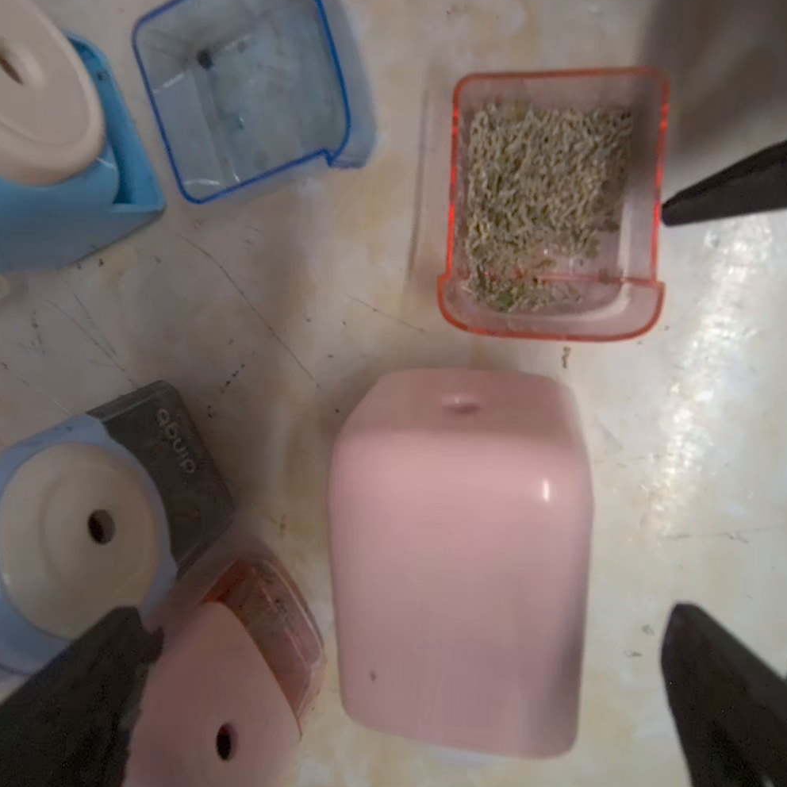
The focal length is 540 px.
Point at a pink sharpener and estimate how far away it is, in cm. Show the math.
Pixel: (462, 471)
Edge pixels: (330, 552), (587, 569)
Size in pixels = √((587 − 330)² + (569 − 552)²) = 258 px
Real size ≈ 5.2 cm
Distance = focal length × real size / size in pixels = 540 × 5.2 / 258 = 10.9 cm
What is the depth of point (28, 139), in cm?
12.0
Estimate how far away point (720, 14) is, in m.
0.14
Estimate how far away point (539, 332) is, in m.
0.17
